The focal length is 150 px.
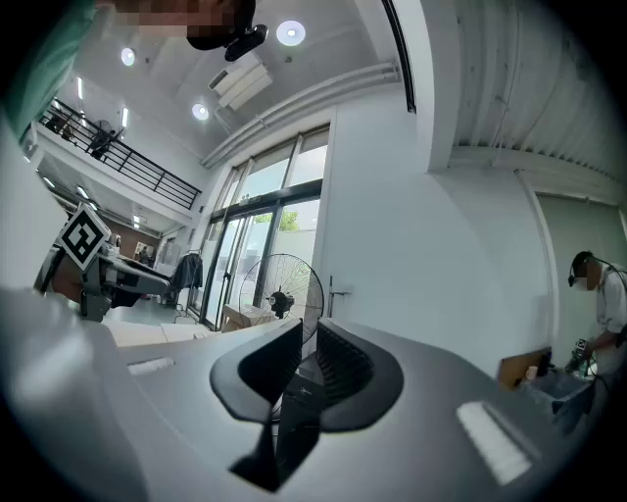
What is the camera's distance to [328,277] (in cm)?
132.4

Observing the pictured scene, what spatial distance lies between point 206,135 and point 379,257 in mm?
6191

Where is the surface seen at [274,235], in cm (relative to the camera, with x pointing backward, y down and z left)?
(-227.1, -16.3, 56.0)

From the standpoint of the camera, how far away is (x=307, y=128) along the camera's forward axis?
2.869m

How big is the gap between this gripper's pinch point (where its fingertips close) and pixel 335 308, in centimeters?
122.4

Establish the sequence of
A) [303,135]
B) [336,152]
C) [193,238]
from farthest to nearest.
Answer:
[193,238], [303,135], [336,152]

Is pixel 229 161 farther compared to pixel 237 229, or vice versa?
pixel 229 161

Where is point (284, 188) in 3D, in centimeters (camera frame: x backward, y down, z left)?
(-242.2, -98.5, 44.6)

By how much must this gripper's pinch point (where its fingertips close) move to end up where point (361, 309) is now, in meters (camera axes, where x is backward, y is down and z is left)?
(-1.002, 0.457, -0.422)

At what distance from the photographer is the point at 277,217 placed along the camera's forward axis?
233.3 cm

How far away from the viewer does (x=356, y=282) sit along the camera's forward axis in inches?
47.16

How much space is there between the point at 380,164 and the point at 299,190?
125.2 cm

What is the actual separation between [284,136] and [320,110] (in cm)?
109.2

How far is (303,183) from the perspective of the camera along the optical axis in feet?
7.397

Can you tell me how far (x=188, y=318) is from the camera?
2415 mm

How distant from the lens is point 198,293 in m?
2.919

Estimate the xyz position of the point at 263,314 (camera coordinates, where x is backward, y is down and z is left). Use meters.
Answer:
(-1.558, 0.774, 0.541)

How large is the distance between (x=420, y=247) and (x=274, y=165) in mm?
3205

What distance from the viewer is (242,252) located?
8.324ft

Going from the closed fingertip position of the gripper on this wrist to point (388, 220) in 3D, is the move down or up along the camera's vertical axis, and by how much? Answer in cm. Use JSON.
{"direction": "up", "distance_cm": 28.7}

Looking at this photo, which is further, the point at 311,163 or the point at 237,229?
the point at 237,229

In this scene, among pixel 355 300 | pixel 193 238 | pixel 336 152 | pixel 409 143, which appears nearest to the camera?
pixel 355 300

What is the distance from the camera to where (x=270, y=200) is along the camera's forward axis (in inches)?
97.60

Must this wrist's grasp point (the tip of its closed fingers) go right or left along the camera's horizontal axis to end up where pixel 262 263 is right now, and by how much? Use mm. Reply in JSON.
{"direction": "left", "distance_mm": 731}

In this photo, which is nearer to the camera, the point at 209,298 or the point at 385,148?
the point at 385,148

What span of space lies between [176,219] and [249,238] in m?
3.137

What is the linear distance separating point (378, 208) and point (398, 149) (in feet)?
2.754
